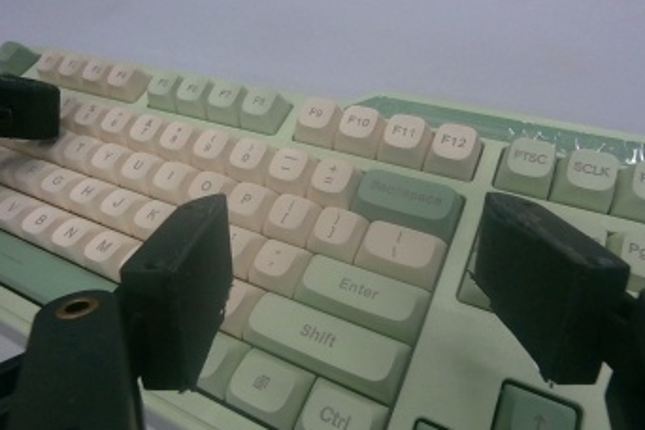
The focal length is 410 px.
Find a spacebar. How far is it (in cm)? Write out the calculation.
Position in the image: (8, 259)
Opposite edges: (5, 285), (25, 242)
Size in the image = sqrt((25 - 5)**2 + (285 - 242)**2) = 47 px
True size ~ 1.8 cm
Distance = focal length * true size / size in the image = 410 * 1.8 / 47 = 15.7 cm
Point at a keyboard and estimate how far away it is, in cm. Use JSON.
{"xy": [366, 359], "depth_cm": 11.7}
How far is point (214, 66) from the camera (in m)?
0.272
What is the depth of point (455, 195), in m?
0.139
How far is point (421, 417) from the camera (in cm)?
11.3
